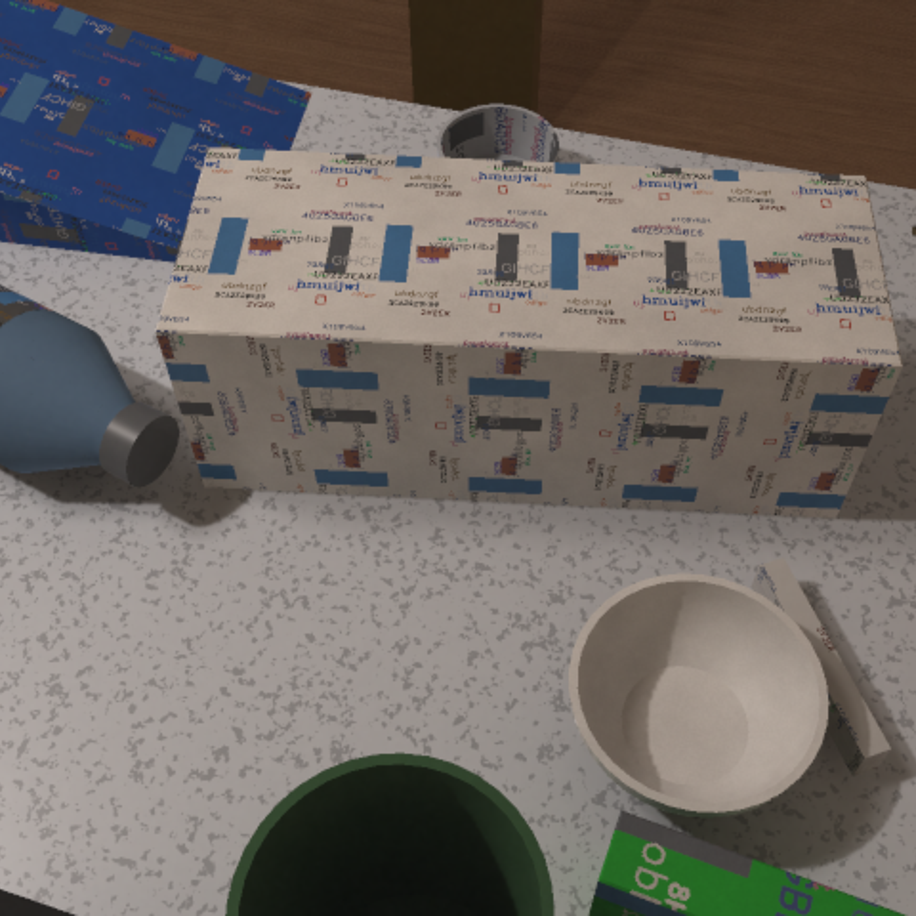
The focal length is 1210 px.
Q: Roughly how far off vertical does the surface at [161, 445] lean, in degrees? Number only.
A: 0
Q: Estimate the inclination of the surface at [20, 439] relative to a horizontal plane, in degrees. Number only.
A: 74
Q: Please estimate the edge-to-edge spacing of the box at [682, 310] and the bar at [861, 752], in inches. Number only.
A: 1
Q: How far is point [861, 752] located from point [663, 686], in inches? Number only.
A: 3
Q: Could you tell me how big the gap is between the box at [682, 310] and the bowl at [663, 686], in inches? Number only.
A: 2
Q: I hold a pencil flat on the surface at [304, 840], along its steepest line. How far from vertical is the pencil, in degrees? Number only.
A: 0
